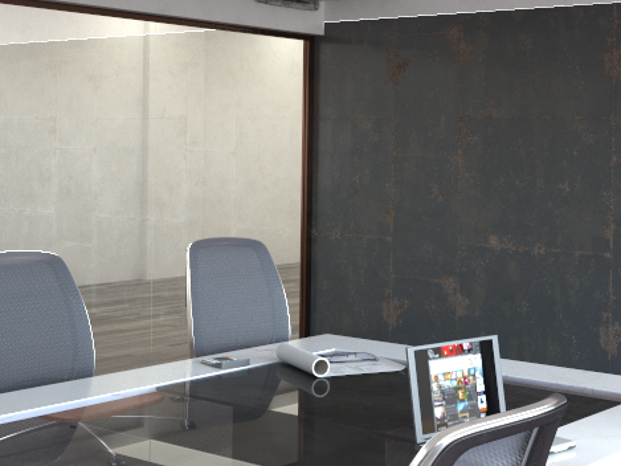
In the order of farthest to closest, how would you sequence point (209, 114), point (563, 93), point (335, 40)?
point (335, 40)
point (209, 114)
point (563, 93)

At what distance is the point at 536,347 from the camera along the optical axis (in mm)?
7995

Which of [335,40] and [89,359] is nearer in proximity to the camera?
[89,359]

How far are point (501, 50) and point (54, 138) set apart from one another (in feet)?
10.0

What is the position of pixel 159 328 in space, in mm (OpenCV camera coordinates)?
(-1025, 650, 8183)

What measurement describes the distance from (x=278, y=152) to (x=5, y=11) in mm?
2560

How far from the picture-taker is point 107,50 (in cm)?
769

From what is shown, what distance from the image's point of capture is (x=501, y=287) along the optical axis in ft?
26.8

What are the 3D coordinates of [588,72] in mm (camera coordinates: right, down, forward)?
(1838, -1061, 7616)

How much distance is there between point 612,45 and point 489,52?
0.95m

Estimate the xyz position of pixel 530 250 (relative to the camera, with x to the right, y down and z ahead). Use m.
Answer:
(1.50, 0.12, 7.98)

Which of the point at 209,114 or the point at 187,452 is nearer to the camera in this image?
the point at 187,452

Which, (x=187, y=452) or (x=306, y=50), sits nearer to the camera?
(x=187, y=452)

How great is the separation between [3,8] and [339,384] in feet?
13.1

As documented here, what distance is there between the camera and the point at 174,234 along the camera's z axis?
8.23m

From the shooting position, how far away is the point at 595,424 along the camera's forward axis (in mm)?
3538

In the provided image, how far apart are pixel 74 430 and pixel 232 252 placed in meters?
1.80

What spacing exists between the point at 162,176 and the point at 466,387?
5.04 m

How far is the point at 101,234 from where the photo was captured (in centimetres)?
775

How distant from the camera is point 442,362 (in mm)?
3312

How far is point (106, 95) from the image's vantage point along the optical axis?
7703 millimetres

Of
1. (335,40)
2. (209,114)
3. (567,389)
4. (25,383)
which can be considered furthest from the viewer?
(335,40)

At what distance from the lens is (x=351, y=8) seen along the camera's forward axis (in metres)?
8.91
